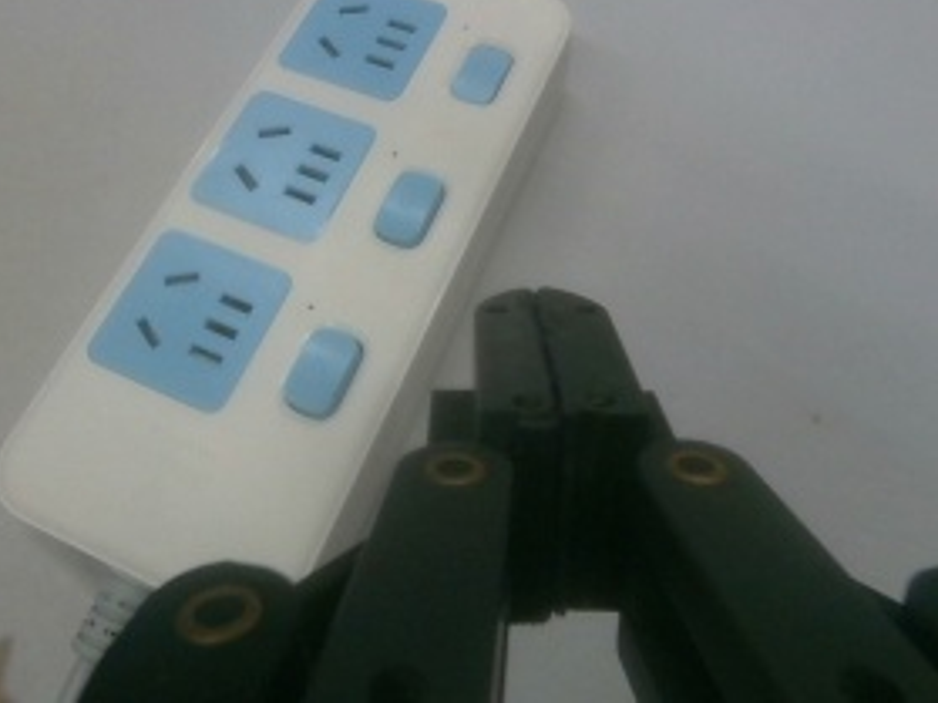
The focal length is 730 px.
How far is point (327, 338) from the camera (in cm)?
15.3
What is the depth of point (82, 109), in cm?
21.7
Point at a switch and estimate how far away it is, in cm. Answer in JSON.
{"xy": [324, 375], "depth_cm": 14.9}
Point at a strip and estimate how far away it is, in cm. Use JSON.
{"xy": [297, 233], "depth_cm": 16.5}
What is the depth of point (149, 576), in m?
0.137
